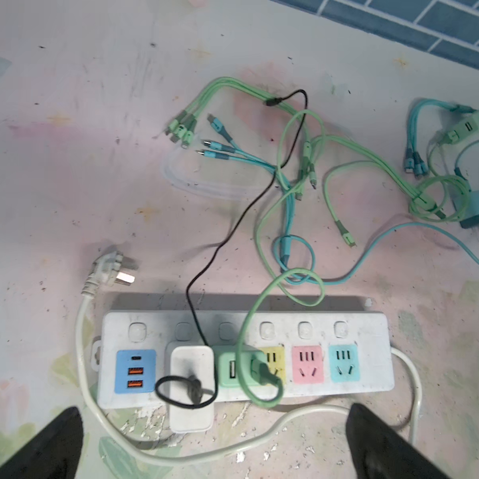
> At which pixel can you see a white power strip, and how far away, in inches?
<371, 352>, 11 in
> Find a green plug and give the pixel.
<231, 368>
